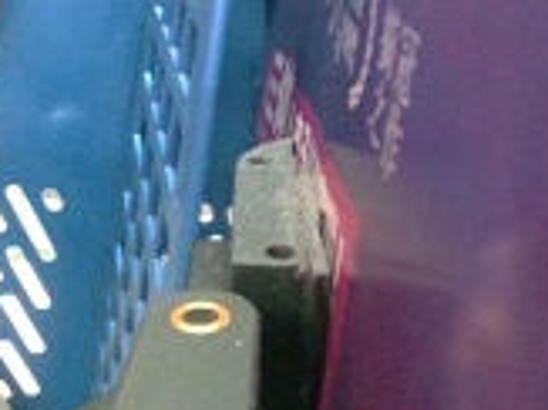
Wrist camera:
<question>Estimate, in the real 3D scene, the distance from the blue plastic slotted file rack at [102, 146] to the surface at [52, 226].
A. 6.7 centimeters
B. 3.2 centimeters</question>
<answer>B</answer>
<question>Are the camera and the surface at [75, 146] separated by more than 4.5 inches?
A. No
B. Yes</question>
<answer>B</answer>
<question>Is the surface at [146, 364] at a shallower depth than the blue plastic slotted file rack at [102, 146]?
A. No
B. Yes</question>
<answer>B</answer>
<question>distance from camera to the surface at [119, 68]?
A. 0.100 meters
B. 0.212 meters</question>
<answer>B</answer>
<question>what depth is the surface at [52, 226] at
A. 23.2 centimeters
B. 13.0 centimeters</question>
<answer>A</answer>
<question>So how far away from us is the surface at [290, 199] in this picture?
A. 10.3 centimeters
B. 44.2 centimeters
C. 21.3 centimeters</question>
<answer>A</answer>
